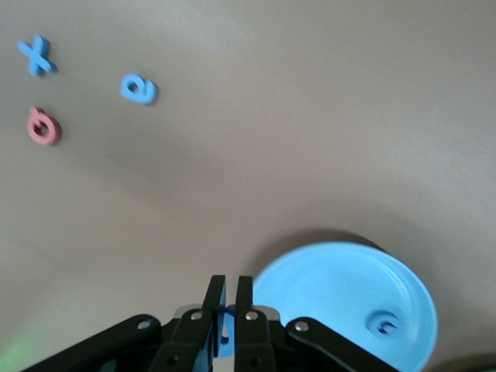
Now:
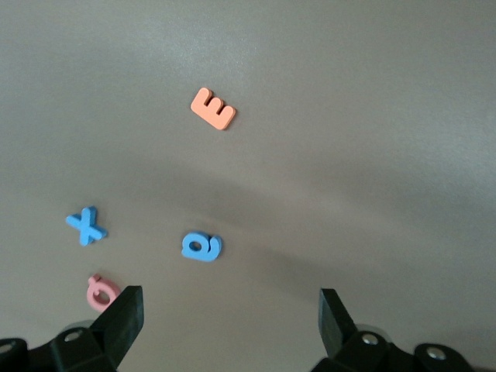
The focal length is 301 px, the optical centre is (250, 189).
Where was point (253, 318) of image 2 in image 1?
[172, 166]
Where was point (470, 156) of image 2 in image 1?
[366, 43]
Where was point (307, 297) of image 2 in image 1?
[221, 152]
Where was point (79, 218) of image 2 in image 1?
[31, 47]
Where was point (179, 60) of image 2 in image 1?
out of view
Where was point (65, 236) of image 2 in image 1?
[14, 63]
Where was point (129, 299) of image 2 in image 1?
on the gripper
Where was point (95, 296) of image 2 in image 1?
[35, 126]
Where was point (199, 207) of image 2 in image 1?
[143, 53]
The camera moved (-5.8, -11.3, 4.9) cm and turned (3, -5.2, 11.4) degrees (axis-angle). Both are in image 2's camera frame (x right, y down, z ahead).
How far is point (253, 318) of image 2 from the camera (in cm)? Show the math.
In image 1: (172, 166)
Lens distortion: small
Without the rotation = (172, 166) rotated by (-3, 5.2, -11.4) degrees = (199, 195)
Parallax in y = 195 − 318 = -123 px
Pixels from centre = 195 − 189 = 6 px
Depth = (focal length × move down − pixels from centre × move ahead) ÷ parallax = (301 × (-11.3) − 6 × 4.9) ÷ (-123) = (-3401.3 − 29.4) ÷ (-123) = -3430.7 ÷ (-123) = 27.9 cm
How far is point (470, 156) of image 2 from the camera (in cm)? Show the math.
In image 1: (366, 43)
Lens distortion: small
Without the rotation = (366, 43) rotated by (-3, 5.2, -11.4) degrees = (364, 35)
Parallax in y = 35 − 156 = -121 px
Pixels from centre = 35 − 189 = -154 px
Depth = (focal length × move down − pixels from centre × move ahead) ÷ parallax = (301 × (-11.3) − (-154) × 4.9) ÷ (-121) = (-3401.3 − (-754.6)) ÷ (-121) = -2646.7 ÷ (-121) = 21.9 cm
